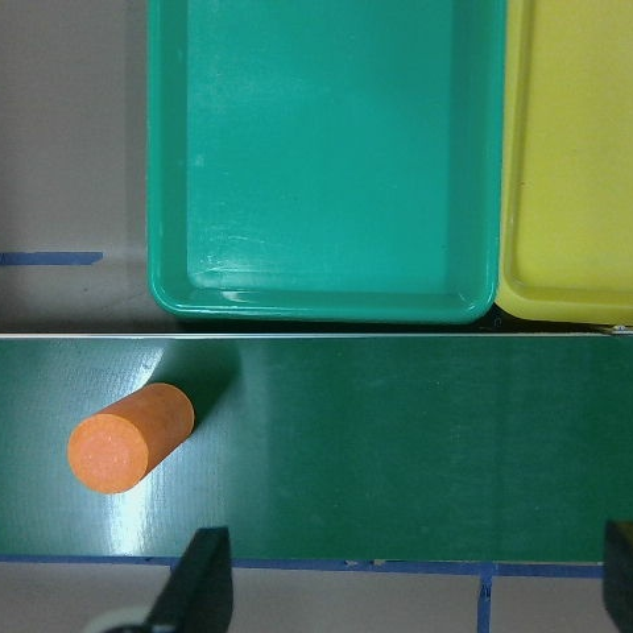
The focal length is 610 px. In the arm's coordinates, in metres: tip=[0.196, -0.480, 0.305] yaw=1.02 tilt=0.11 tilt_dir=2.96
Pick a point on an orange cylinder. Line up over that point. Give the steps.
Orange cylinder: pixel (123, 441)
Where the gripper would land: (403, 403)
Gap right in the picture ≈ -0.151 m
Gap up in the picture ≈ -0.007 m
Picture right, in the arm's axes = (cos(yaw), sin(yaw)) = (cos(1.02), sin(1.02)) = (0.523, 0.852)
Picture up, in the arm's axes = (-sin(yaw), cos(yaw)) = (-0.852, 0.523)
Move = gap right × picture right + gap up × picture up = -0.151 × (0.523, 0.852) + (-0.007) × (-0.852, 0.523) = (-0.073, -0.132) m
Goal = tip + move = (0.196, -0.480) + (-0.073, -0.132) = (0.123, -0.612) m
Length of the move = √((-0.073)² + (-0.132)²) = 0.151 m
Lined up before moving (within 0.02 m)? 0.151 ≥ 0.02, so no
